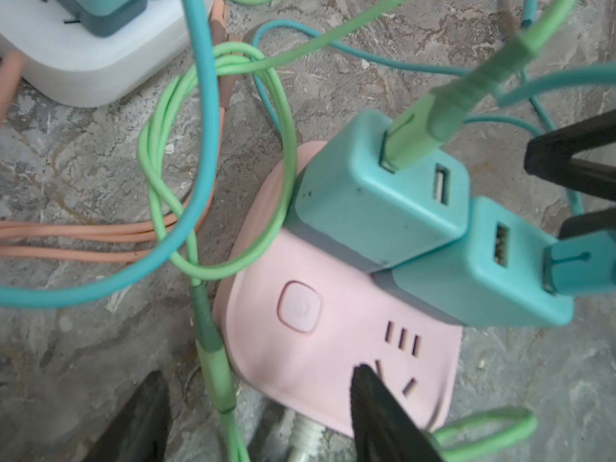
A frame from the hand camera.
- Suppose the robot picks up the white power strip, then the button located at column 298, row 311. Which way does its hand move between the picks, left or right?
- right
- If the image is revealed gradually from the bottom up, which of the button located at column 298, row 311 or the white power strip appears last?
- the white power strip
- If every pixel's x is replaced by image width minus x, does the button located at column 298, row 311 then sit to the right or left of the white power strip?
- left
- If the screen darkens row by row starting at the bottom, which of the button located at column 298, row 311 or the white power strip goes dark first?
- the button
